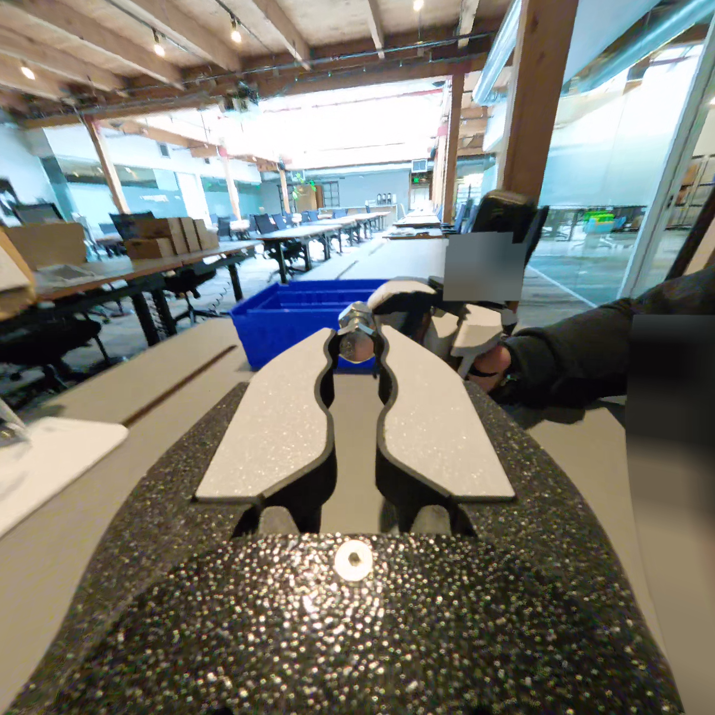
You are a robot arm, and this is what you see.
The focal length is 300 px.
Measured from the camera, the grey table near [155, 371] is 51.3 centimeters away.
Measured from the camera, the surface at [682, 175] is 212.2 centimeters away.
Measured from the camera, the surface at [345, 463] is 30.6 centimeters away.
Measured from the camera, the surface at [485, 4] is 386.5 centimeters away.
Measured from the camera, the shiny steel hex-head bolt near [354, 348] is 13.2 centimeters away.
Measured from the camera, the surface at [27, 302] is 35.7 centimeters away.
